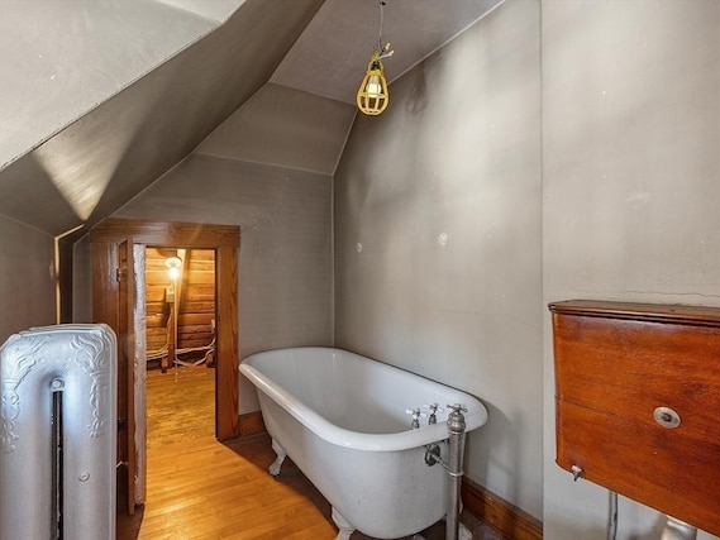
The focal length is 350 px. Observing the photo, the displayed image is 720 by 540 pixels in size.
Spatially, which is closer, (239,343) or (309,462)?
(309,462)

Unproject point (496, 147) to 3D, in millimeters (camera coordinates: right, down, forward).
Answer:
(708, -639, 1881)

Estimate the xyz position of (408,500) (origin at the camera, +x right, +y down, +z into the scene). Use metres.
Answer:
(0.21, 1.01, 1.56)

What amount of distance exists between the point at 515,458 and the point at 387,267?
1.42 meters

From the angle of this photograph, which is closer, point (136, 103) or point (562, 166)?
point (136, 103)

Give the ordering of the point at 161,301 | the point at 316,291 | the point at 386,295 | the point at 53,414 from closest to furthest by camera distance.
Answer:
1. the point at 53,414
2. the point at 386,295
3. the point at 316,291
4. the point at 161,301

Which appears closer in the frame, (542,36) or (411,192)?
(542,36)

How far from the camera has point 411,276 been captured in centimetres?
244

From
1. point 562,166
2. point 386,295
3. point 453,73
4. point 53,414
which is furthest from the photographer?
point 386,295

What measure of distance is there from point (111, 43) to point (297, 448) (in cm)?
194

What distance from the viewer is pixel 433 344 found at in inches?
88.9

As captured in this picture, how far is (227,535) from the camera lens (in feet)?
5.80

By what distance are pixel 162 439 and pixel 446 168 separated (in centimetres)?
296

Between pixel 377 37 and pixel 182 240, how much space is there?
1.95 meters

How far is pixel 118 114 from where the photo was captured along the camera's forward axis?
3.19ft

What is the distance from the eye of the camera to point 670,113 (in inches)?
44.8

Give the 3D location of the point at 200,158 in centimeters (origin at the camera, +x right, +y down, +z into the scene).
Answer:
(-127, -89, 276)

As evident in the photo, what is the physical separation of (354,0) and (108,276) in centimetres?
232

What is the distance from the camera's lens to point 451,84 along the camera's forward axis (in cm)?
215

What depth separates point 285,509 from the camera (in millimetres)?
1981

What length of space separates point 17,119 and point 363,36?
1820mm

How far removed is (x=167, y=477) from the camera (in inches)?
89.1

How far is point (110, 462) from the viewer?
1.04 m
